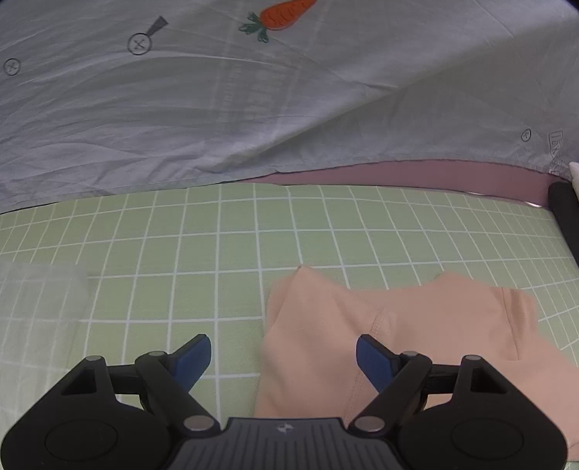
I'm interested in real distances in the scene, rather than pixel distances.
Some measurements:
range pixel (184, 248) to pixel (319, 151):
18.9 centimetres
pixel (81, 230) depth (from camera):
26.6 centimetres
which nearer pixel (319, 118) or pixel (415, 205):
pixel (319, 118)
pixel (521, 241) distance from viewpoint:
33.6 centimetres
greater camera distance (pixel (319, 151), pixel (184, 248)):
pixel (319, 151)
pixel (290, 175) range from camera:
33.9 centimetres
